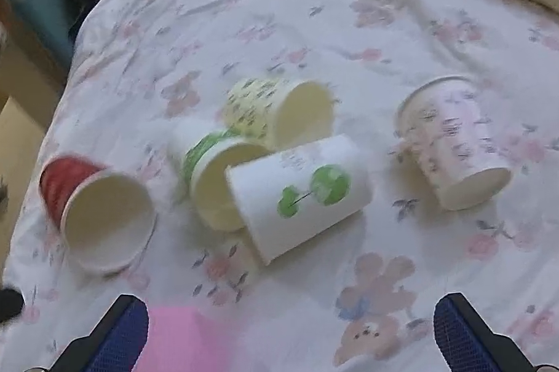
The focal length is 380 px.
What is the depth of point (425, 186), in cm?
26.5
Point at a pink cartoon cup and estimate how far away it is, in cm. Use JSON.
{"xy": [440, 122], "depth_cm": 22.5}
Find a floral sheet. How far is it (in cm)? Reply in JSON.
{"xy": [321, 324], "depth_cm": 23.4}
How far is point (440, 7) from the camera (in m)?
0.35
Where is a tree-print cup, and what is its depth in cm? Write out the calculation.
Pixel: (293, 194)
Opposite edges: (243, 218), (364, 163)
Size in the image = sqrt((364 - 243)^2 + (218 - 163)^2) = 133 px
Actual size: about 8.2 cm
Distance = focal length * actual size / size in the image = 380 * 8.2 / 133 = 23.4 cm
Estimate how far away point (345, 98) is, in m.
0.33
